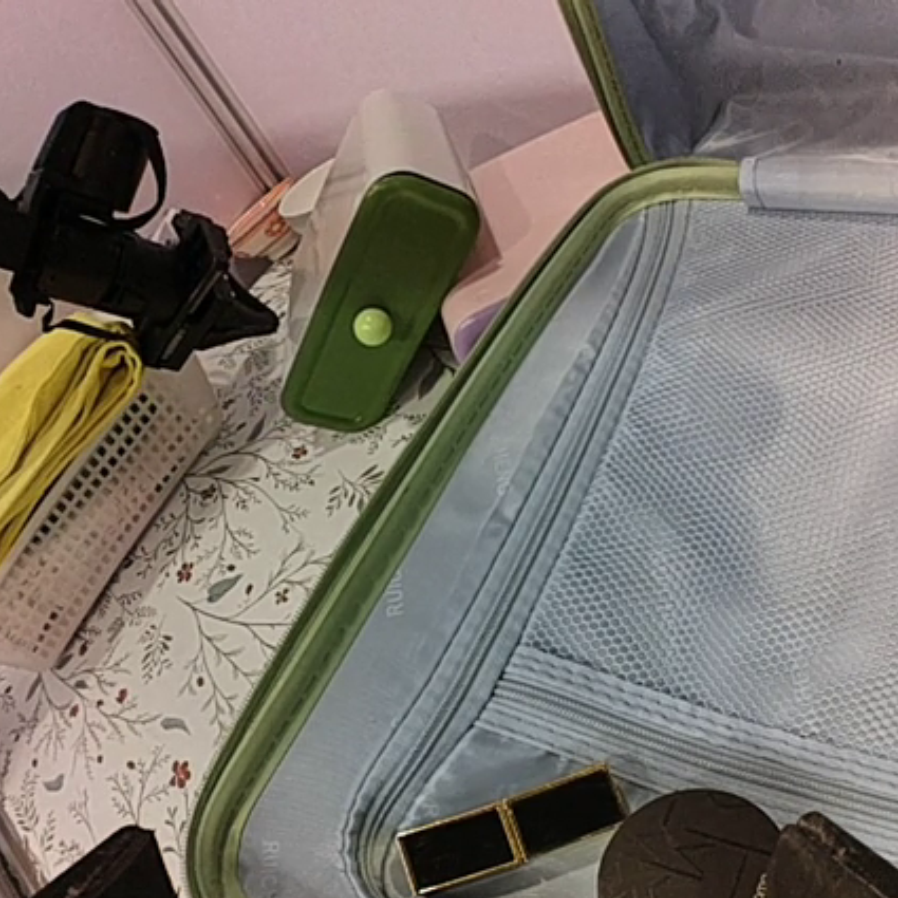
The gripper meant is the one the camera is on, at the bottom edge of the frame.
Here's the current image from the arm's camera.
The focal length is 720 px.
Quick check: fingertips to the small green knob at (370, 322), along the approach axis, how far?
15.0in
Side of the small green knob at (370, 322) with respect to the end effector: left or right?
left
